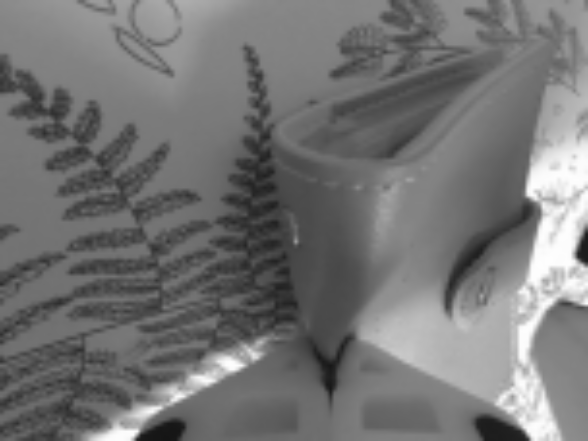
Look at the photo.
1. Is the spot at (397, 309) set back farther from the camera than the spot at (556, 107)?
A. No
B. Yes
A. No
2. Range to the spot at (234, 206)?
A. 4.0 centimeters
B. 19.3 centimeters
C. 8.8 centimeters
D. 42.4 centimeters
C. 8.8 centimeters
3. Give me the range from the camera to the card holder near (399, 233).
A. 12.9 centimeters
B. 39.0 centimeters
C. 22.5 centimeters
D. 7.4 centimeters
D. 7.4 centimeters
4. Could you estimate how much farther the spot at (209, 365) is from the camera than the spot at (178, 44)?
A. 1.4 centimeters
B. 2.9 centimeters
B. 2.9 centimeters
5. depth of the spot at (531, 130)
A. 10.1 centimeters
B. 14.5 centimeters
A. 10.1 centimeters
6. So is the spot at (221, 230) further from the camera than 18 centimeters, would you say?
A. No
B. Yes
A. No
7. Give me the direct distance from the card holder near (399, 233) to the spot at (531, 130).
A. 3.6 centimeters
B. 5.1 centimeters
B. 5.1 centimeters
